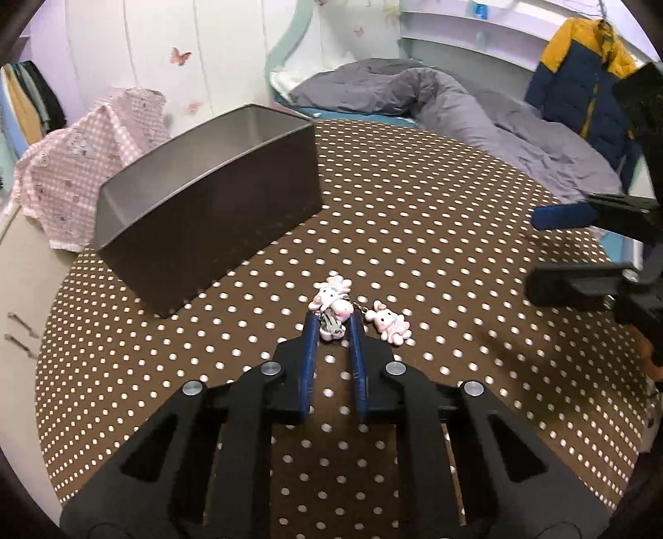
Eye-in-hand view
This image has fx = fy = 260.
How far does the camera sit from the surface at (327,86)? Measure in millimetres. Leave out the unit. 1113
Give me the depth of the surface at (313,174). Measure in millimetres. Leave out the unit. 159
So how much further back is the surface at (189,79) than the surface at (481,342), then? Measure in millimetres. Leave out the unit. 901
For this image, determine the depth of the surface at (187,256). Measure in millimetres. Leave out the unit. 125
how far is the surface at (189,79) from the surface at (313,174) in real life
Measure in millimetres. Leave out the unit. 1508
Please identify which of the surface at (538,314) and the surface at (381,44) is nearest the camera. surface at (538,314)
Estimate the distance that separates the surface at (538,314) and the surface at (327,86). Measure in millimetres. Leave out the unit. 1360
